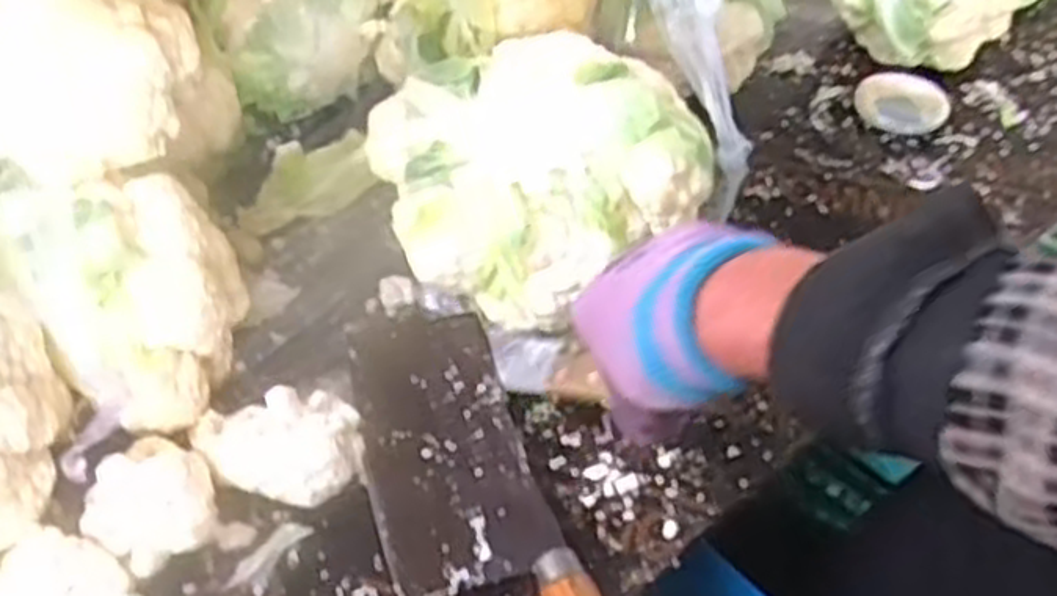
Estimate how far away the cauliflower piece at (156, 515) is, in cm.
54.3
